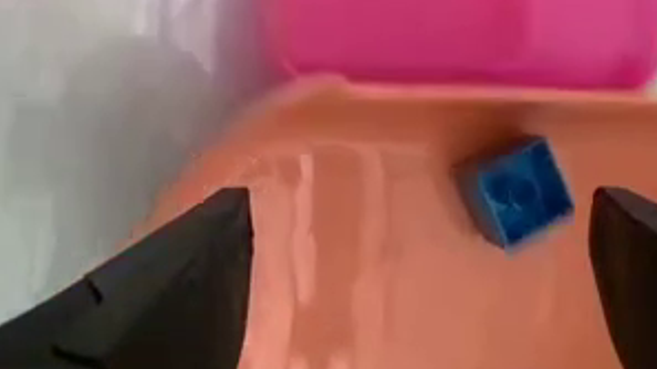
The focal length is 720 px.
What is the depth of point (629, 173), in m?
0.295
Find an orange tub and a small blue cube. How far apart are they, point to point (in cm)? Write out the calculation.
Orange tub: pixel (368, 350), depth ≈ 26.9 cm
Small blue cube: pixel (516, 188), depth ≈ 26.0 cm
Difference in the image plane ≈ 8.1 cm
Depth difference = 26.9 − 26.0 = 0.9 cm
Straight-line distance = √(difference in the image plane² + depth difference²) = √(8.1² + 0.9²) = 8.1 cm
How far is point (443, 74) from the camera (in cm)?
27.5
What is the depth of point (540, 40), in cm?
28.5
